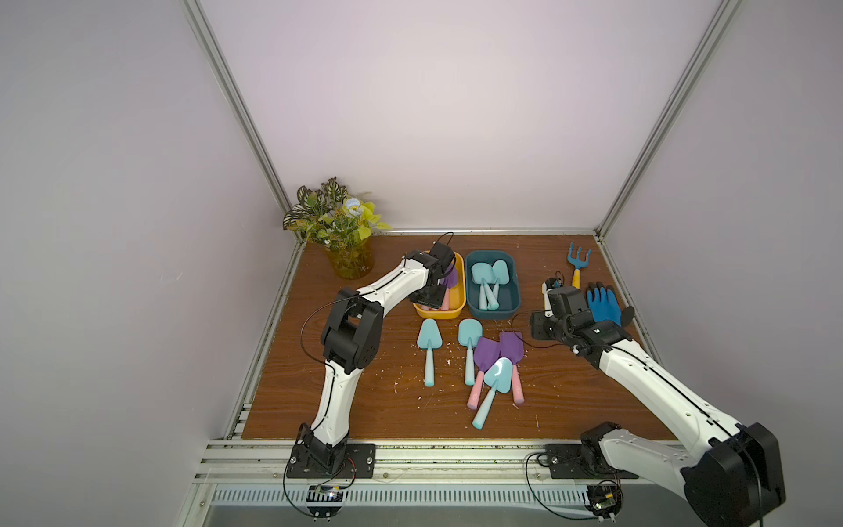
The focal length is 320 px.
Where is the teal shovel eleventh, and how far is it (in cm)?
(500, 268), 108.9 cm
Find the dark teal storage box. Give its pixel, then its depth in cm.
(510, 298), 102.7 cm
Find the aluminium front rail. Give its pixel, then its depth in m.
(419, 463), 0.765 m
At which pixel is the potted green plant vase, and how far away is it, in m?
(345, 225), 0.990 m
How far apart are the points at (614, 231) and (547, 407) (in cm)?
72.7
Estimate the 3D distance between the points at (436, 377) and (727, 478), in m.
0.603
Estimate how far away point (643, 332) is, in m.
1.007
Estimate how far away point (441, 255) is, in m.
0.806
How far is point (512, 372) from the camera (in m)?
0.868
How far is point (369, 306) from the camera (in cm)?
55.5
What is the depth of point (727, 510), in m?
0.387
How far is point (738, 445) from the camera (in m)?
0.434
